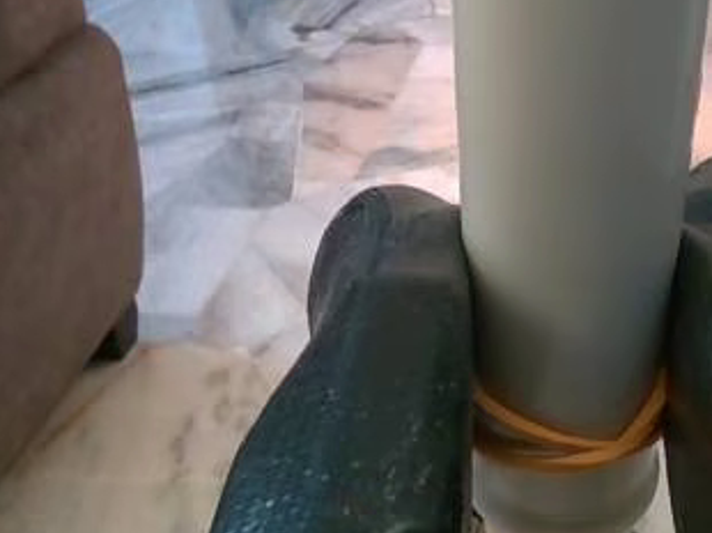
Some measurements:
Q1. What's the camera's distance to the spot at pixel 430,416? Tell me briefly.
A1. Looks like 66mm.

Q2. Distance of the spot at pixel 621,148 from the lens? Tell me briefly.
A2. It's roughly 71mm from the lens.

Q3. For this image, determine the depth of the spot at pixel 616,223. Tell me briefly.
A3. I'd estimate 75mm.

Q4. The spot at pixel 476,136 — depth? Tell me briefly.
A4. Roughly 77mm from the viewpoint.

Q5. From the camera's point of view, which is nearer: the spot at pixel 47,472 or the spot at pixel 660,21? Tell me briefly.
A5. The spot at pixel 660,21.

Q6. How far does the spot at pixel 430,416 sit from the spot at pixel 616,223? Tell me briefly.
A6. roughly 23mm

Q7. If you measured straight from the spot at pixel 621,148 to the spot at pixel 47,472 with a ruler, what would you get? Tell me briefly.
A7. 1194mm or so.

